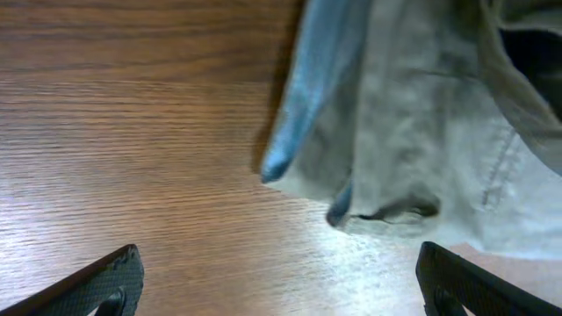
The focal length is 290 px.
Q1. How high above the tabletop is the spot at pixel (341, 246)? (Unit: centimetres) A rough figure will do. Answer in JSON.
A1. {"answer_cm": 0}

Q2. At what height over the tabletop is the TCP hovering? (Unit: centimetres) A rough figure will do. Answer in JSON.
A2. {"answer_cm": 6}

